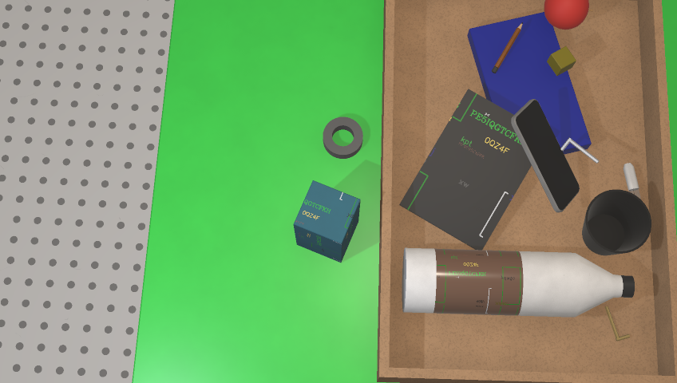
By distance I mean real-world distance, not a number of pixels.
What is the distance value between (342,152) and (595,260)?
0.39 metres

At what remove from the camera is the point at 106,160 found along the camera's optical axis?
219.2 cm

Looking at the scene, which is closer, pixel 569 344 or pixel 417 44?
pixel 569 344

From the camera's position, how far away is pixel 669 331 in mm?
1352

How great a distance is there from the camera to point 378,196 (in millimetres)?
1465

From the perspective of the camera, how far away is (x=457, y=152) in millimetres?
1442

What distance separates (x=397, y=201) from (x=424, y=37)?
0.26m

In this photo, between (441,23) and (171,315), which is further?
(441,23)

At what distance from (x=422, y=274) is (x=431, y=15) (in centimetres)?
42.8

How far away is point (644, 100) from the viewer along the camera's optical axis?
4.902ft

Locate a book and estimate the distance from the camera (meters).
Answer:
(470, 172), 1.437 meters

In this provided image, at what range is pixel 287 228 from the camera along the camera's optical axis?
1451 millimetres

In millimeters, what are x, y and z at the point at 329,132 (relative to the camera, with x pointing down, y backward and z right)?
(-85, -1471, -13)

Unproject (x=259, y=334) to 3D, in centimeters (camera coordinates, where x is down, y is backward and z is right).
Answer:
(20.0, -141.0, -11.0)

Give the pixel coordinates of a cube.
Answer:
(561, 61)

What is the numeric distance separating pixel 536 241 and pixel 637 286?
153mm

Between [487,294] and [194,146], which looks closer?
[487,294]

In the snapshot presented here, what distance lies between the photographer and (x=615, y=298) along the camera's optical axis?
142.3 cm

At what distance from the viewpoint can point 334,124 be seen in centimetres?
147.4
